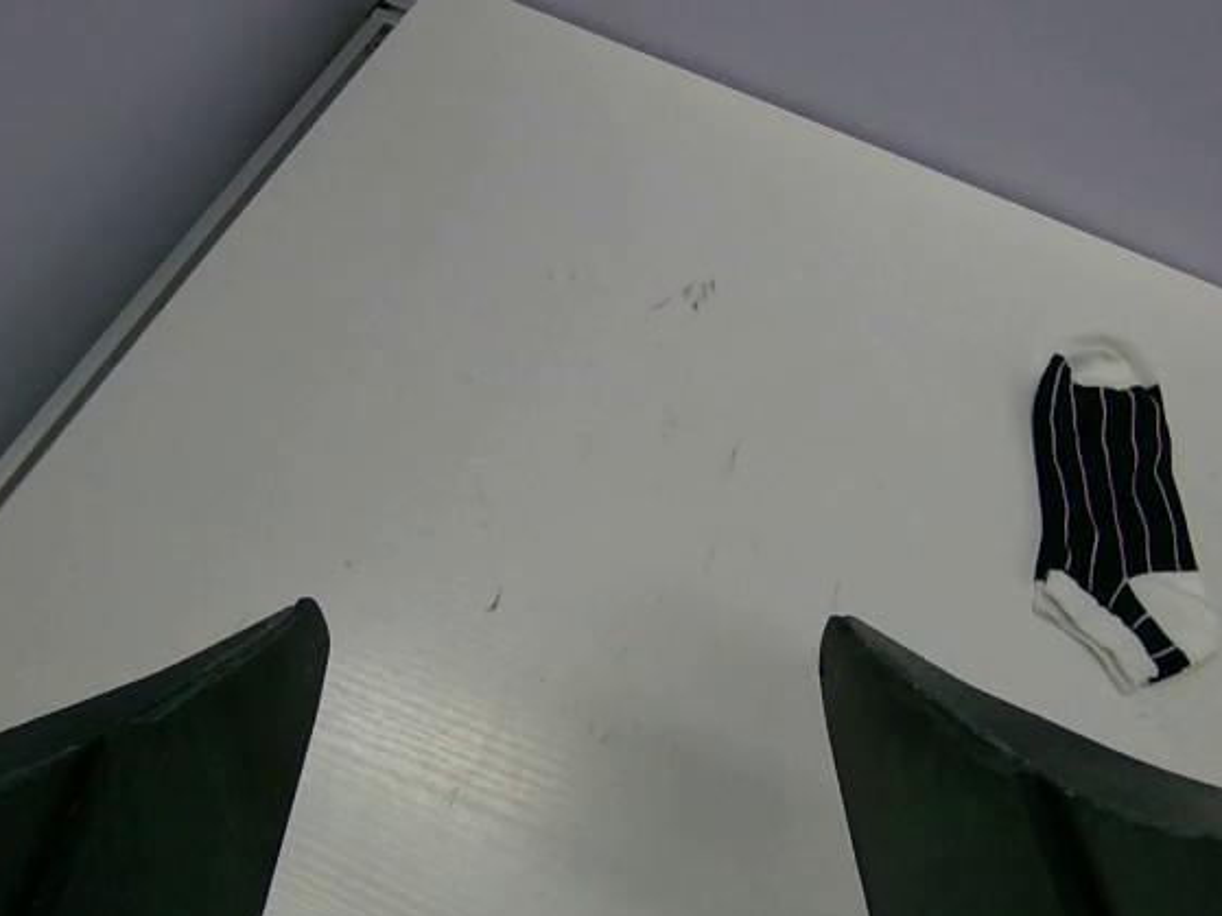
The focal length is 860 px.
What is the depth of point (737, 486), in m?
0.438
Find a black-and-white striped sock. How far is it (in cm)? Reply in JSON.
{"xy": [1118, 567], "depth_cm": 44.3}
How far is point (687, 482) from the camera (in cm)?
43.4
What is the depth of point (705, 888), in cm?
35.7
